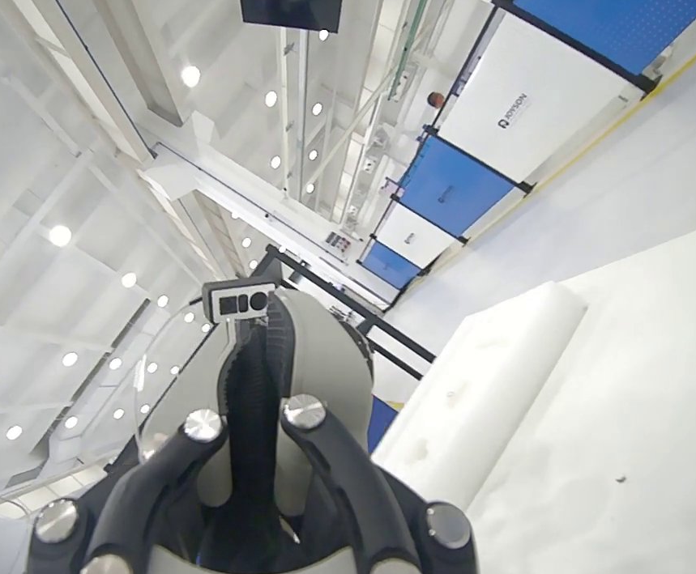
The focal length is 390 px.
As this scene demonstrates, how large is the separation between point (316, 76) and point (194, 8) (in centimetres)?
220.4

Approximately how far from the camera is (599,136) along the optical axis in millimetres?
3159

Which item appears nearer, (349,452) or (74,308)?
(349,452)

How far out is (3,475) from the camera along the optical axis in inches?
154.15

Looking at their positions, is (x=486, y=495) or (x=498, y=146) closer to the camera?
(x=486, y=495)

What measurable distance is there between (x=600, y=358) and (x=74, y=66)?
337.5 centimetres

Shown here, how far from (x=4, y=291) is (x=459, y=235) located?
4.496 m

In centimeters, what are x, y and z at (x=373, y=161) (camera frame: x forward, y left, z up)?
(582.9, -29.6, 174.8)

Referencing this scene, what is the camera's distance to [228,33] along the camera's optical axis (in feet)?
13.008

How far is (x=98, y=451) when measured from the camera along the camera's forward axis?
4970 mm

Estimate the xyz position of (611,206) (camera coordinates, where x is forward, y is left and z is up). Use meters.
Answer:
(2.249, -1.319, 0.403)

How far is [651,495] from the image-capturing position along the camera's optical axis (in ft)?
0.821

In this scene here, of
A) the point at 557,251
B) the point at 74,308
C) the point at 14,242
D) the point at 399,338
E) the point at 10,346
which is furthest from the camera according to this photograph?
the point at 74,308

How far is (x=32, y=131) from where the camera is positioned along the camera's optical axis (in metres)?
2.700

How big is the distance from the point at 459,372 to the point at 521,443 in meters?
0.149

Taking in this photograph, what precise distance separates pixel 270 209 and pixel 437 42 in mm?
2852

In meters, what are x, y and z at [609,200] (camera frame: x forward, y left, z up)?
(2.316, -1.350, 0.444)

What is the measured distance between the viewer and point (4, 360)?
3.340 meters

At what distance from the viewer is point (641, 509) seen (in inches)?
9.77

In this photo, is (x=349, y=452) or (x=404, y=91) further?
(x=404, y=91)

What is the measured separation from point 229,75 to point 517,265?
3.607 m

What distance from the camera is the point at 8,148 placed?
2567mm

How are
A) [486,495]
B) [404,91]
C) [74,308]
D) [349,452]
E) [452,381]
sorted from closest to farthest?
1. [349,452]
2. [486,495]
3. [452,381]
4. [74,308]
5. [404,91]
